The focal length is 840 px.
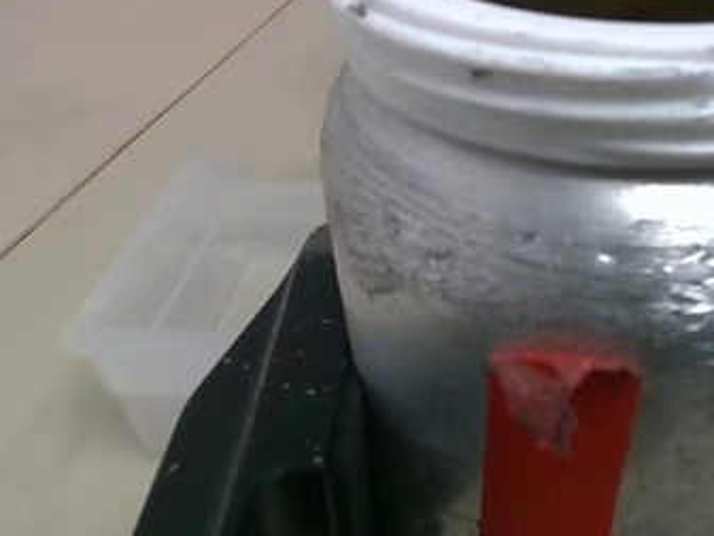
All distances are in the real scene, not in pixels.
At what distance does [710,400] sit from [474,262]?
0.02 meters

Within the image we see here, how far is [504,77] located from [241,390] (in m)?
0.03

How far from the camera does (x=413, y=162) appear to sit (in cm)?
5.6

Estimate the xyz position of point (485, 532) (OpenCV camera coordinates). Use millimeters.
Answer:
(10, 19, 63)

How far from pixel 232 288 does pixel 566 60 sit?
22.4cm

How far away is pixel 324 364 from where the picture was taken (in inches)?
2.66

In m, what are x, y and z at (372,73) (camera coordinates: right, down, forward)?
(0.001, -0.013, 0.056)

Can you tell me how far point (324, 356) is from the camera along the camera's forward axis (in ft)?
0.22

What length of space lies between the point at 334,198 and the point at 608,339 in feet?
0.07

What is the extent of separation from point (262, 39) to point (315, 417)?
0.43 meters

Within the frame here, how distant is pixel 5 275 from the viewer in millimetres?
325

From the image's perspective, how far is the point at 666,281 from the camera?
5.1cm

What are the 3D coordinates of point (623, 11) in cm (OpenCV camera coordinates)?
(2.3, -2.2, 6.8)

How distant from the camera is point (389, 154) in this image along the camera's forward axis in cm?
5.7

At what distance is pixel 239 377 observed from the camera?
2.70 inches

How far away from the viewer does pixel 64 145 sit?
0.40 m

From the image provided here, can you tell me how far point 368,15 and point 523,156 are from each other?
0.046 feet

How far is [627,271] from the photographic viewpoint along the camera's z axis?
0.168 feet
